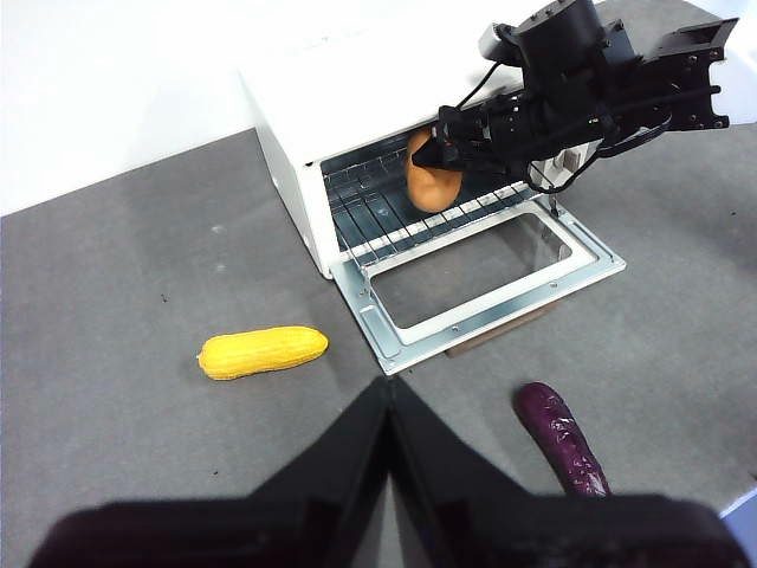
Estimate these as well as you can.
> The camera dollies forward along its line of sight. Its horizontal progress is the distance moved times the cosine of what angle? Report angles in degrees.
52
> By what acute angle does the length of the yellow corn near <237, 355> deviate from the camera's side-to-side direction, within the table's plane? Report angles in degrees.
8
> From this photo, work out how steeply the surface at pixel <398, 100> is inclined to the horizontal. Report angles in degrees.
1
